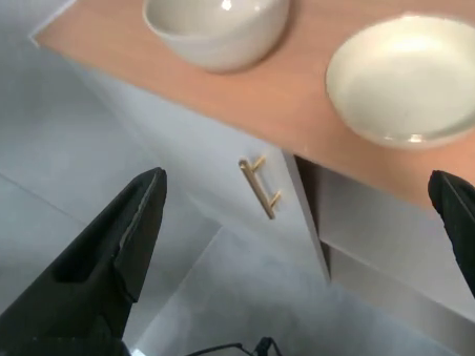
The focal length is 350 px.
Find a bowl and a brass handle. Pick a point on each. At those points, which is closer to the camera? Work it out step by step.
Bowl: pixel (198, 21), depth ≈ 37.7 cm
Brass handle: pixel (268, 204), depth ≈ 49.5 cm
Compare the depths: 37.7 < 49.5
Closer to the camera: bowl
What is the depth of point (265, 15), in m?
0.296
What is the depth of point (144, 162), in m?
0.761
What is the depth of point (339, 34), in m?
0.356
